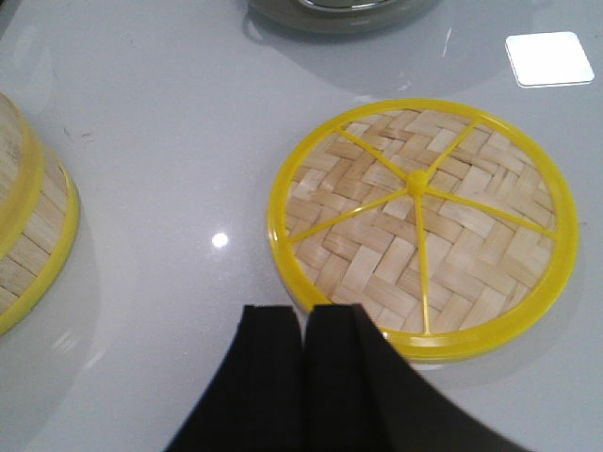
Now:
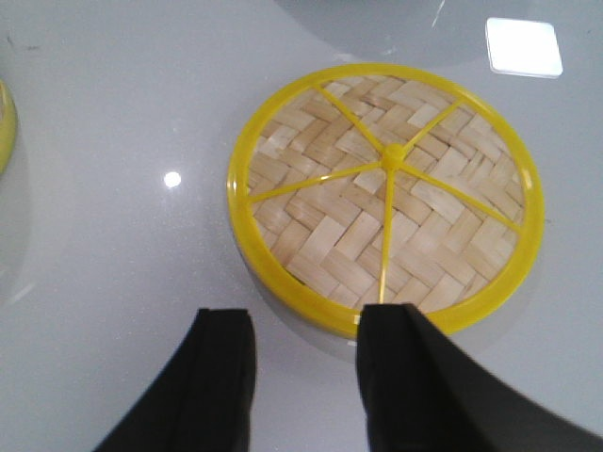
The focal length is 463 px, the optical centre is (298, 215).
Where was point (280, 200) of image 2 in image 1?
[317, 237]
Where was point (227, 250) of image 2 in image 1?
[275, 290]
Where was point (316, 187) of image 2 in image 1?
[348, 221]
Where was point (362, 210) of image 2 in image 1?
[395, 236]
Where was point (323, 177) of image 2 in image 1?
[354, 210]
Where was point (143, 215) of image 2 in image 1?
[196, 268]
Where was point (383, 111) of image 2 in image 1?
[403, 142]
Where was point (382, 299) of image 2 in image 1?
[426, 319]
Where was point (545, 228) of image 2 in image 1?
[582, 230]
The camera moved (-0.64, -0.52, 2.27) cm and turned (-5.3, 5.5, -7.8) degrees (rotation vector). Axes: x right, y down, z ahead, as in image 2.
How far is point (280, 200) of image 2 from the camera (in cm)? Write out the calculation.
Match in image 1: (317, 237)
Lens distortion: small
Without the rotation = (317, 237) rotated by (5.3, -5.5, 7.8) degrees = (272, 194)
Disparity in x = 272 − 280 = -8 px, too small to triangulate
Depth ≈ 30.3 cm
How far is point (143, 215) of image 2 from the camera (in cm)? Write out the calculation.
Match in image 1: (196, 268)
Lens distortion: small
Without the rotation = (196, 268) rotated by (5.3, -5.5, 7.8) degrees = (145, 208)
Disparity in y = 208 − 215 = -7 px, too small to triangulate
Depth ≈ 32.5 cm
